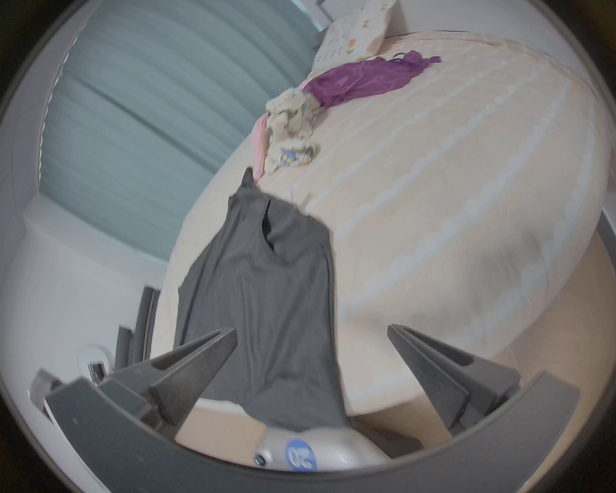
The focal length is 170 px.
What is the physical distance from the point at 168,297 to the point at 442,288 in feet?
3.262

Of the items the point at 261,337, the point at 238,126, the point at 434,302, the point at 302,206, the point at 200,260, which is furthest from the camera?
the point at 238,126

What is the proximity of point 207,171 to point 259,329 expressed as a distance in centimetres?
176.7

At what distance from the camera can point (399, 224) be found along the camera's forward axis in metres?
0.149

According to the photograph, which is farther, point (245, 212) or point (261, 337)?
point (245, 212)

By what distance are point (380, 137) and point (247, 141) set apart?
0.982 metres

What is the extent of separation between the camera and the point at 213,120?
1.104 meters

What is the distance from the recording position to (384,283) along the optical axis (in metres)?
0.137

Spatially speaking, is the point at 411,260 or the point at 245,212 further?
the point at 245,212

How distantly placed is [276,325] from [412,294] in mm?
154

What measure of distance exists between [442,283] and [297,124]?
42.0cm

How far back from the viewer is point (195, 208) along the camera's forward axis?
1104 mm

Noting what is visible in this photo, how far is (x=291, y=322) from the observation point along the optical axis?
0.177 m

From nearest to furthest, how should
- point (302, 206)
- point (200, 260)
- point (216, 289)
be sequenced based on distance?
point (302, 206)
point (216, 289)
point (200, 260)

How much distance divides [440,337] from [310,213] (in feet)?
0.695

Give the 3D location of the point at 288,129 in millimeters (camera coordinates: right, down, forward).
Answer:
(-45, -269, 332)

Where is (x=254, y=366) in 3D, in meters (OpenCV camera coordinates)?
(-0.070, 0.157, 0.185)

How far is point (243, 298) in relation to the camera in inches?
10.02

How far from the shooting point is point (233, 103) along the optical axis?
41.42 inches

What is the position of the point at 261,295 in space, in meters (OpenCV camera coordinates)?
(-0.067, 0.070, 0.231)

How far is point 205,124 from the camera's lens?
3.627 ft

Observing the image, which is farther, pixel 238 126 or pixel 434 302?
pixel 238 126

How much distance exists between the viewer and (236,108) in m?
1.093
